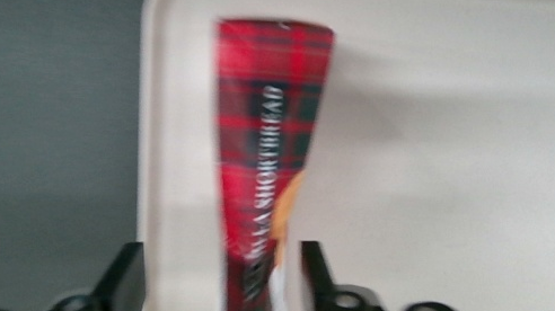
**Question:** Left/right offset of the red cookie box at (269, 180) with respect to the end effector in millimeters?
**Answer:** That's 19 mm right.

**Question:** At what distance from the camera does the red cookie box at (269, 180) appear in millimeters?
**Answer:** Looks like 152 mm.

**Question:** In this wrist-cam shot, should you move up or down to point straight at the red cookie box at (269, 180)?
**Answer:** It has to go up to point at the red cookie box at (269, 180).

